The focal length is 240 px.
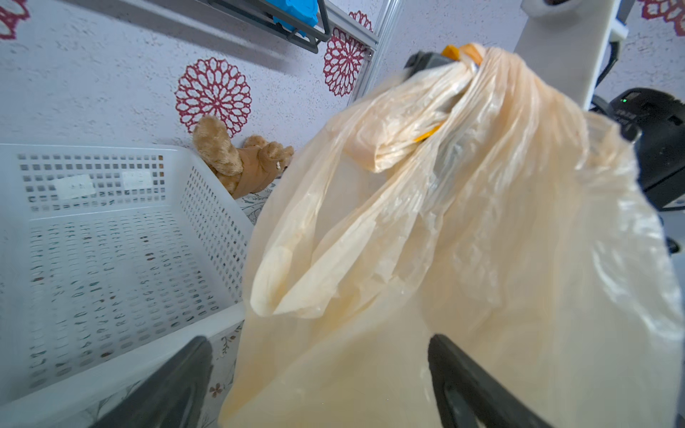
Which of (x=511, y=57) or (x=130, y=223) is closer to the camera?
(x=511, y=57)

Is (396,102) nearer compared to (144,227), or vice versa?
(396,102)

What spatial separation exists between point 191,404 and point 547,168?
144mm

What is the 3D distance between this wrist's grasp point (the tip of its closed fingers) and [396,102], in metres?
0.091

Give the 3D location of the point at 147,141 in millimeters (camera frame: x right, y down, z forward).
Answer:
(-348, -131, 471)

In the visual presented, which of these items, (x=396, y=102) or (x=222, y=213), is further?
(x=222, y=213)

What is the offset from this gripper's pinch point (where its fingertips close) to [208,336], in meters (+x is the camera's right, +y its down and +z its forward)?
(-0.100, 0.050, 0.111)

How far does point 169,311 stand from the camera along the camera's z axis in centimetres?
30.4

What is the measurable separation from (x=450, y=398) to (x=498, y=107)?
0.323 ft

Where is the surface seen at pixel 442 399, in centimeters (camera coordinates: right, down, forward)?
(4.4, 6.7, 9.0)

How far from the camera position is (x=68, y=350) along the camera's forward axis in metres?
0.240

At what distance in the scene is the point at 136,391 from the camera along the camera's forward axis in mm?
61

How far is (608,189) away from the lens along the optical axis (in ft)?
0.254

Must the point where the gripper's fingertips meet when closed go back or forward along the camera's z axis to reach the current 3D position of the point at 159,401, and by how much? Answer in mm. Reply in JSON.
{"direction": "back", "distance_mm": 36}

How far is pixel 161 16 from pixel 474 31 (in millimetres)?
691

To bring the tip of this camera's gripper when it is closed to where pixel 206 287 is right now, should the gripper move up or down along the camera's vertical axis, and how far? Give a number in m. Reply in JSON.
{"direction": "down", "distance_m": 0.052}

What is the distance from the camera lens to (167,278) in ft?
1.109

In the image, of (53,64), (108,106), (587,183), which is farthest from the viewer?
(108,106)

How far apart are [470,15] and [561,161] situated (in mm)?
742

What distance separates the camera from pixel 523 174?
0.100 m

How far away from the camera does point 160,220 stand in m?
0.420

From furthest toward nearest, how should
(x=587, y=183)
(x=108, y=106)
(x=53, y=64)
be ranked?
(x=108, y=106) > (x=53, y=64) > (x=587, y=183)

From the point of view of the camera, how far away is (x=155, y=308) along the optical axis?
0.301m

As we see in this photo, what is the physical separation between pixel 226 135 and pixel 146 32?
0.624 feet

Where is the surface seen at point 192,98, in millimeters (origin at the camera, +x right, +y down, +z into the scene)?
(-270, -215, 486)

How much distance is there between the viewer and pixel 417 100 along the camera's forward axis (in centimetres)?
8.4

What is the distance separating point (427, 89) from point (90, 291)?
403 millimetres
